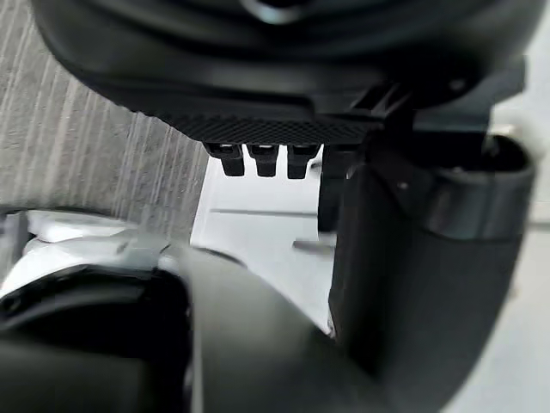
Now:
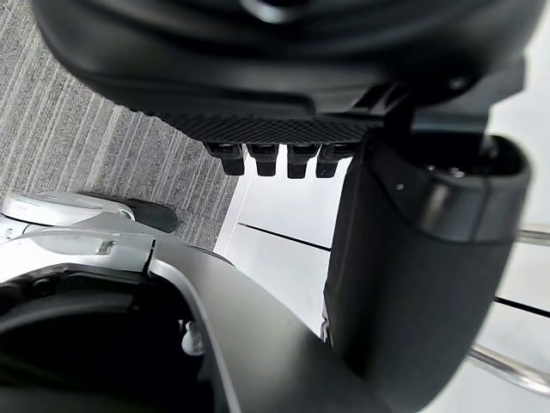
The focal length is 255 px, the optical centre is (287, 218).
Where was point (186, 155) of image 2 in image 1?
[148, 146]
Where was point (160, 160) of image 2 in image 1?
[120, 154]
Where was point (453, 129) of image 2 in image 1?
on the gripper
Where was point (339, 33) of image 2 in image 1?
on the gripper
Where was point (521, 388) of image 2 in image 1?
hidden
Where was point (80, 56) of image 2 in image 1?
on the gripper
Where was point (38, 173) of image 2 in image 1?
out of view
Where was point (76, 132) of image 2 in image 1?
[27, 134]
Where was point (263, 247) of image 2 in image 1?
[233, 227]
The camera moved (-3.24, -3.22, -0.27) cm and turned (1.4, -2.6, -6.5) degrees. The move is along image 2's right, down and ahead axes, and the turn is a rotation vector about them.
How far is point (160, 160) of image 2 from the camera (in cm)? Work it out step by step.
Match in image 1: (120, 154)
Lens distortion: small
Without the rotation = (120, 154) rotated by (-1.4, 2.6, 6.5) degrees = (145, 145)
Disparity in x = 145 - 160 = -15 px
Pixels from centre = 145 - 287 = -142 px
Depth = (focal length * move right - pixels from centre * move ahead) / disparity = (255 * (-3.24) - (-142) * (-0.27)) / (-15) = (-826.2 - 38.34) / (-15) = -864.54 / (-15) = 57.6 cm
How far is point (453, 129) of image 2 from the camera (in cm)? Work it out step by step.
Match in image 1: it moves with the camera, so can't triangulate
Estimated depth ~ 4.9 cm
